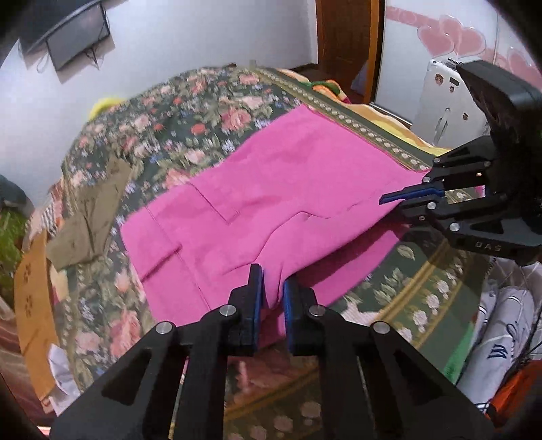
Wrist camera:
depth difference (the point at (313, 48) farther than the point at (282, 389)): 165cm
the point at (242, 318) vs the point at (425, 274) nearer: The point at (242, 318)
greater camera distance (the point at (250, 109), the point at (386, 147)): The point at (250, 109)
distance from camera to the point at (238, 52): 134cm
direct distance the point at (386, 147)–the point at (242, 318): 33cm
